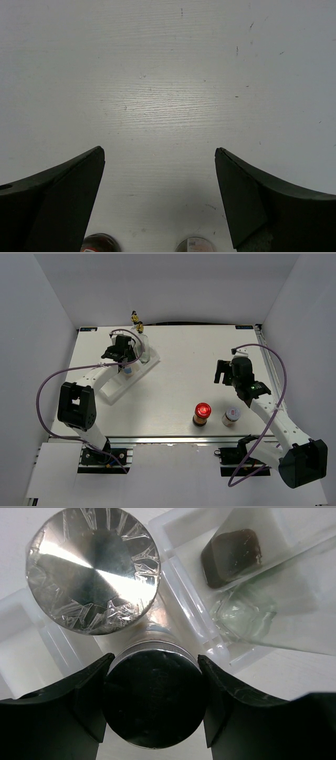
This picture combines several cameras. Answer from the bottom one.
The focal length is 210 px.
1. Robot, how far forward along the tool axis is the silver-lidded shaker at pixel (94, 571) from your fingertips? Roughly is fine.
roughly 1 cm
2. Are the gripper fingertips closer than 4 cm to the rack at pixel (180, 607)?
no
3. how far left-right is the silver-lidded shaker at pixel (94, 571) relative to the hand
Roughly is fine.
left 3 cm
